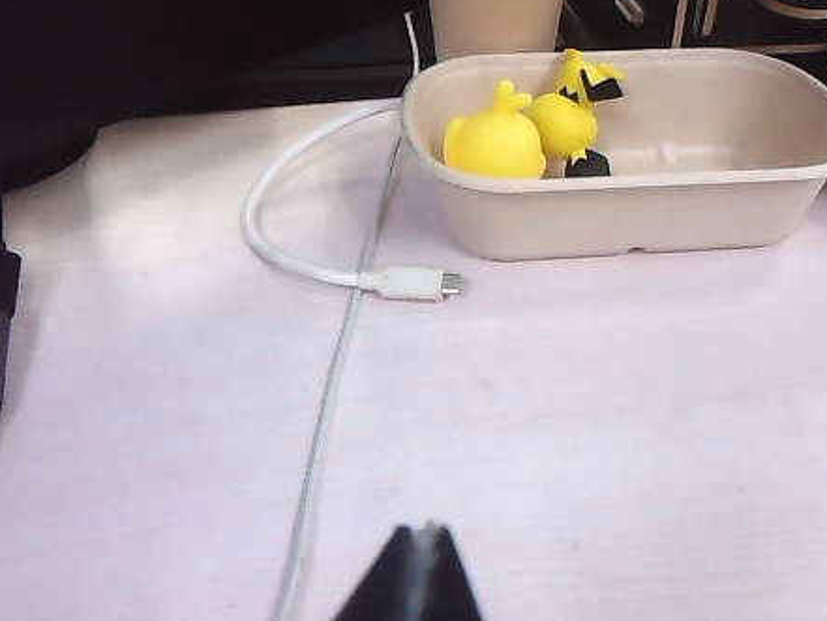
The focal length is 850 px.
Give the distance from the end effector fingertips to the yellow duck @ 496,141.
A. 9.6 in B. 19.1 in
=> A
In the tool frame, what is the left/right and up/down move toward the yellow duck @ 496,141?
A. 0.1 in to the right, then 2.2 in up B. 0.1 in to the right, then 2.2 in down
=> B
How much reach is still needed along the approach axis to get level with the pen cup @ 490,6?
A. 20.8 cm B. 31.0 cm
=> B
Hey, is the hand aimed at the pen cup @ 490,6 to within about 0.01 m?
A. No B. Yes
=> A
